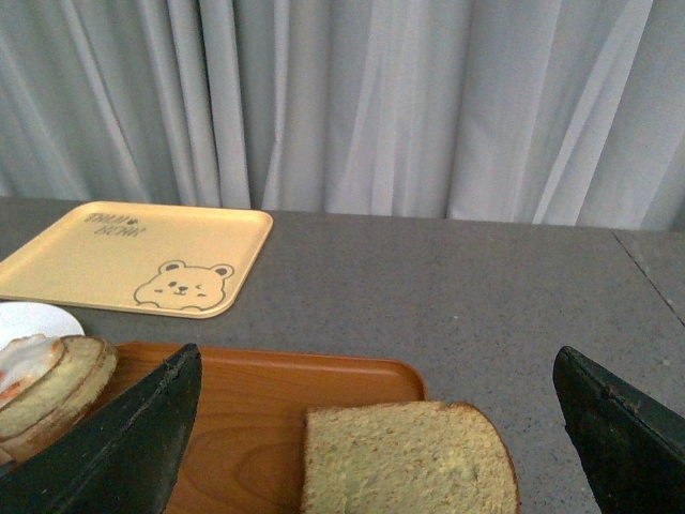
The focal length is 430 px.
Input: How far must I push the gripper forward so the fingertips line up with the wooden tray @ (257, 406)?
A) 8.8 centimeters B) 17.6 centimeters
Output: B
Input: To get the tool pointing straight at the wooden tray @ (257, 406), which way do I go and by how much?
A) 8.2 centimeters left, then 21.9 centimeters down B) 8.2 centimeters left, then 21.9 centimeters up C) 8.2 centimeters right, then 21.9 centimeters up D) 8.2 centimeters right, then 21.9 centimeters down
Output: A
